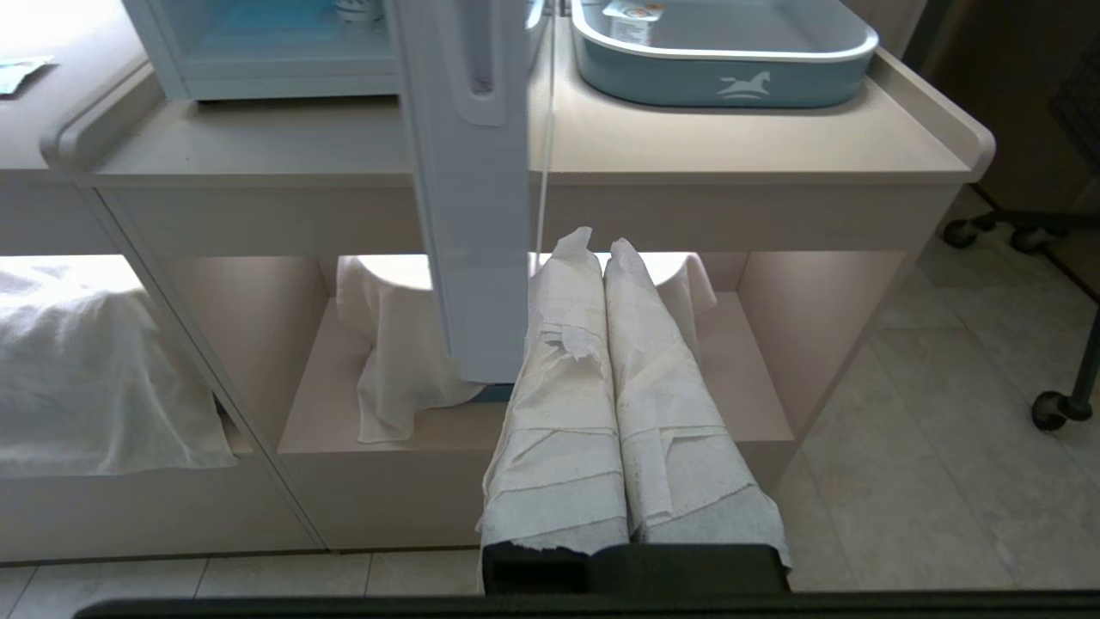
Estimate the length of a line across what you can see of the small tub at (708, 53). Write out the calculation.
Actual size: about 32.6 cm
Edge pixels: (576, 53), (873, 53)
Size in the image = 873 - 576 = 297 px
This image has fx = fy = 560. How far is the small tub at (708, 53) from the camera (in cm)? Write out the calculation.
Distance from the camera = focal length * actual size / size in the image = 560 * 32.6 / 297 = 61.5 cm
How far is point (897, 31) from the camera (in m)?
1.114
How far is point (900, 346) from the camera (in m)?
1.549
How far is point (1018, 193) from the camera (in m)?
1.953
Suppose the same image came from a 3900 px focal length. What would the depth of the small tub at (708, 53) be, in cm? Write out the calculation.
Distance from the camera = focal length * actual size / size in the image = 3900 * 32.6 / 297 = 428.1 cm
